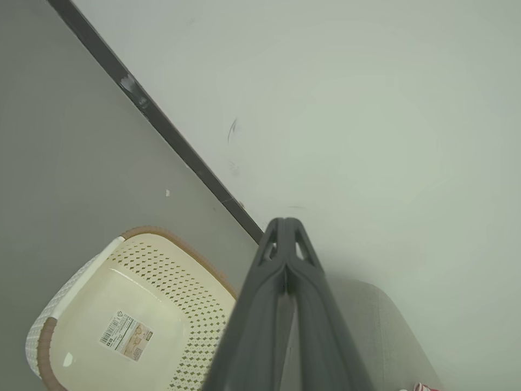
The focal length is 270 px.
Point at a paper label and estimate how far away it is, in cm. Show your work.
Position in the image: (127, 335)
Endpoints: (107, 325), (145, 347)
Apparent size = √((145 - 107)² + (347 - 325)²) = 44 px
Real size ≈ 7.5 cm
Distance from the camera = focal length × real size / apparent size = 270 × 7.5 / 44 = 46.0 cm
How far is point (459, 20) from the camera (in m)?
0.392
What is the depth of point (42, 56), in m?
0.462
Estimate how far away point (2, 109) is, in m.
0.388
